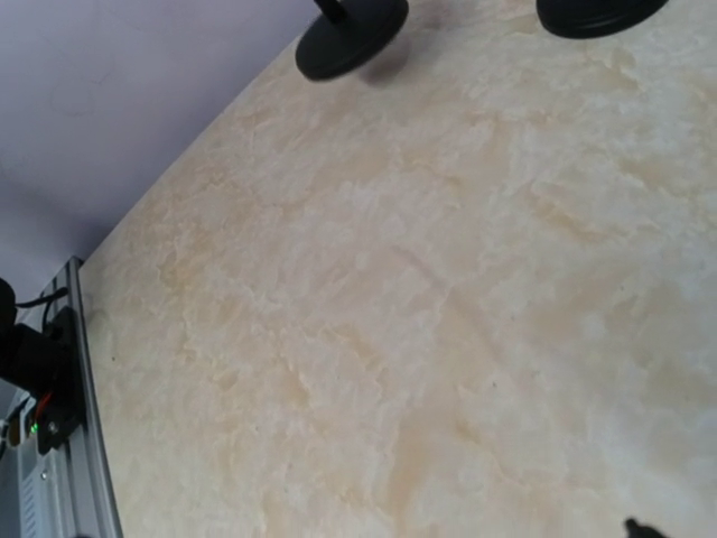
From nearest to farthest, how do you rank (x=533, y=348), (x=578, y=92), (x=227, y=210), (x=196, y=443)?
(x=533, y=348)
(x=578, y=92)
(x=196, y=443)
(x=227, y=210)

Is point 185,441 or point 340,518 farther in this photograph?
point 185,441

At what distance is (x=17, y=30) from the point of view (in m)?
0.58

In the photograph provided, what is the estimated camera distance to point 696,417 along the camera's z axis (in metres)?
0.22

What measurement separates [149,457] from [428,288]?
25.7cm

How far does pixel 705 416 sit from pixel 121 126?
2.298 feet

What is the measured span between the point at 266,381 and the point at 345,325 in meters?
0.07

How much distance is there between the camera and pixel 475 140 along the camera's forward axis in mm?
401

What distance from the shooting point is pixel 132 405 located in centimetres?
47.3

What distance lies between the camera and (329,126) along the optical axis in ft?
1.73

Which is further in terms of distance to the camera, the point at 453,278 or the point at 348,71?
the point at 348,71

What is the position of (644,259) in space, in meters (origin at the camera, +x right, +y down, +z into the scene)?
(0.152, -0.005, 0.278)

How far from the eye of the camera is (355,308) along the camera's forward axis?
14.98 inches

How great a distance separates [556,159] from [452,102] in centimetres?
12.2

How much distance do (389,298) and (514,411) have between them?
4.73 inches

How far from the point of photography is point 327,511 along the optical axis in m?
0.31

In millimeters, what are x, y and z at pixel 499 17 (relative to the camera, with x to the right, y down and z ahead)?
(128, -221, 468)

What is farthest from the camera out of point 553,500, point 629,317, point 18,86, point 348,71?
point 18,86

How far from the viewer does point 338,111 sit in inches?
20.99

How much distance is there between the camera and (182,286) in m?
0.53

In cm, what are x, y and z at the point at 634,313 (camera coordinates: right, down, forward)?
(14.0, 2.2, 26.6)

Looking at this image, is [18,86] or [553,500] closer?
[553,500]

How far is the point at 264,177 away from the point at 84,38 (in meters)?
0.31
